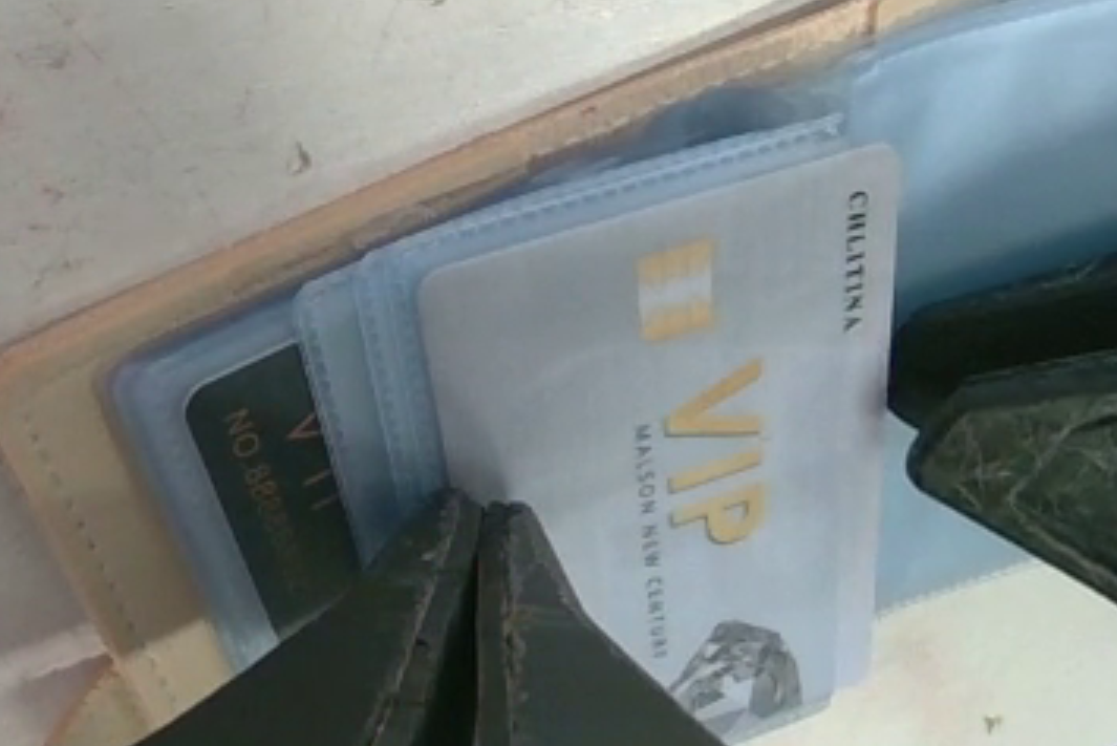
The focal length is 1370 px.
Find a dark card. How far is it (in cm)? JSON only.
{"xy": [250, 413], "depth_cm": 13.6}
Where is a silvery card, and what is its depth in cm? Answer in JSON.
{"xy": [656, 344], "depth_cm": 15.0}
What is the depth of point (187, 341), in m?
0.132
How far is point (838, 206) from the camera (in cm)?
15.1
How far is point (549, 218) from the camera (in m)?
0.139
